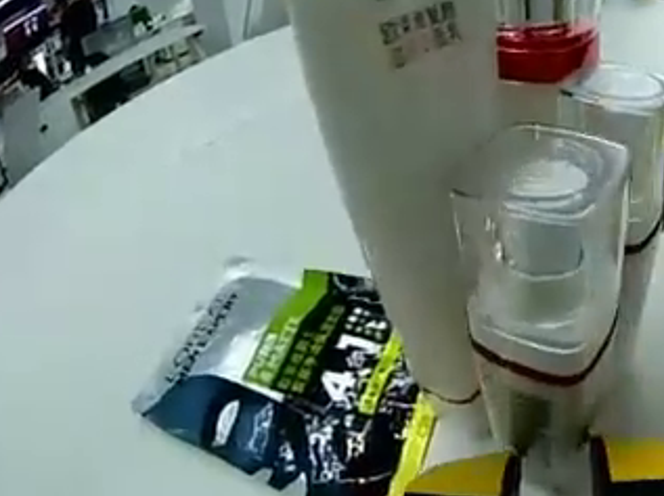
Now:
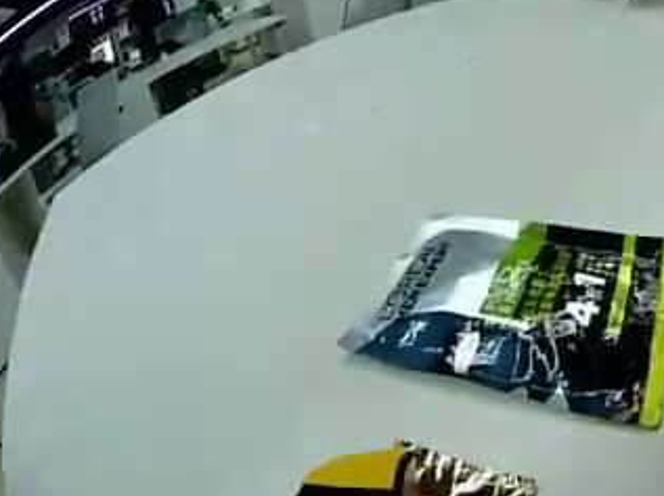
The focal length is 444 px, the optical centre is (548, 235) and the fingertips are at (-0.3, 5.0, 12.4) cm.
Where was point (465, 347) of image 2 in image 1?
[225, 418]
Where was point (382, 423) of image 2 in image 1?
[159, 495]
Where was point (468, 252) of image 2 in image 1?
[253, 305]
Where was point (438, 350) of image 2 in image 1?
[203, 420]
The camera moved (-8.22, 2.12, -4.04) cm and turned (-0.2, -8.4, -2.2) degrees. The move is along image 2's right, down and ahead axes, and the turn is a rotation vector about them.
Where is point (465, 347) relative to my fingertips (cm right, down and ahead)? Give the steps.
Match in image 1: (225, 418)
Lens distortion: too large to triangulate
Depth by eye ≈ 20.3 cm
Right of the camera ≈ -3.9 cm
Down from the camera ≈ 5.3 cm
From the fingertips = (right, down, depth) − fingertips = (-3.9, 5.3, 20.3) − (-0.3, 5.0, 12.4) = (-3.6, 0.3, 7.9) cm
Between the fingers? no
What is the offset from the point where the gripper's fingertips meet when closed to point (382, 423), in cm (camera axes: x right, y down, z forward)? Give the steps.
Match in image 1: (159, 495)
Lens distortion: too large to triangulate
Depth by eye ≈ 17.3 cm
Right of the camera ≈ -7.3 cm
Down from the camera ≈ 8.3 cm
From the fingertips = (right, down, depth) − fingertips = (-7.3, 8.3, 17.3) − (-0.3, 5.0, 12.4) = (-7.0, 3.3, 4.9) cm
Between the fingers? no
